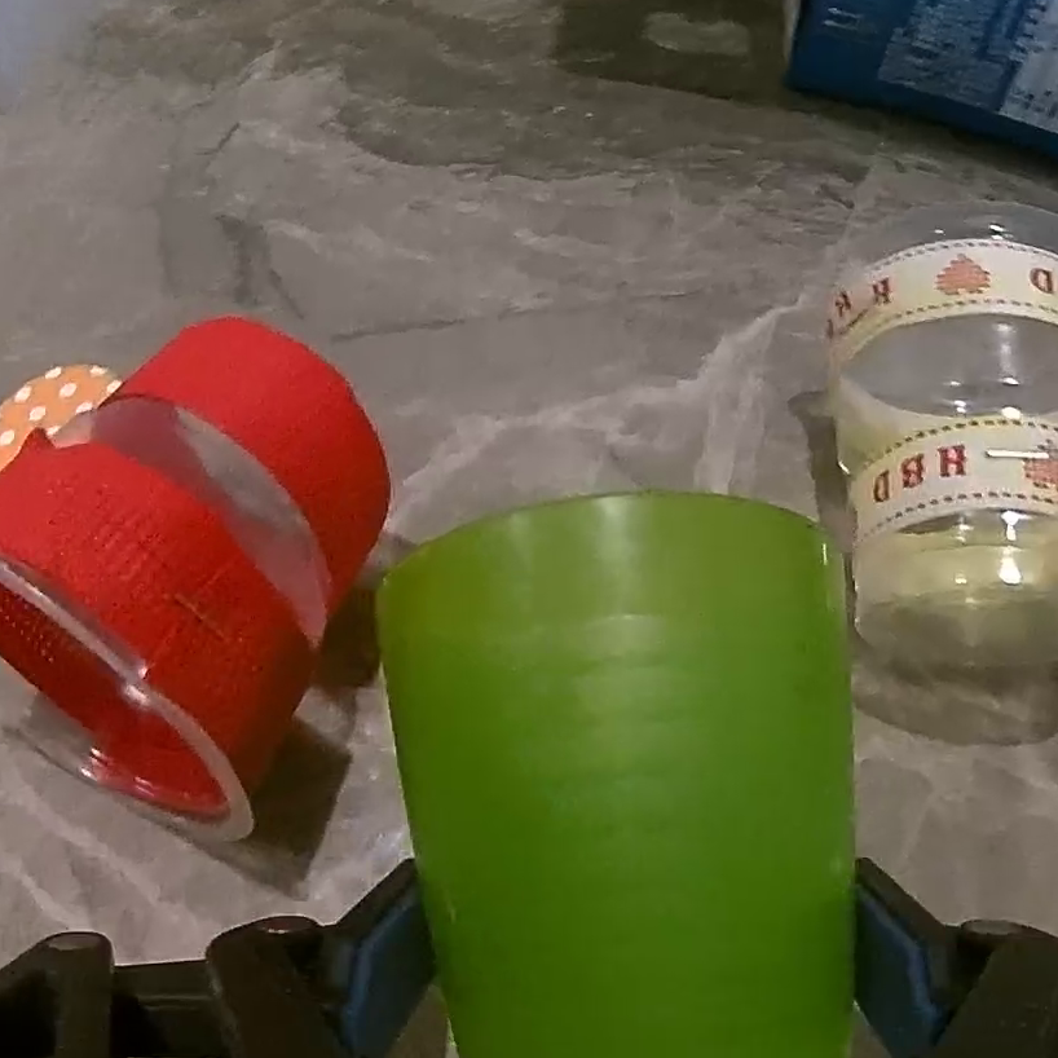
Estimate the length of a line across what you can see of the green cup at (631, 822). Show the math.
Actual size ≈ 5.9 cm
Edges: (411, 837), (853, 807)
Size in the image = √((853 - 411)² + (837 - 807)²) = 443 px
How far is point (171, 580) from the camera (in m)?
0.122
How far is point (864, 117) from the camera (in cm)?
29.2
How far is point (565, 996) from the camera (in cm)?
11.2
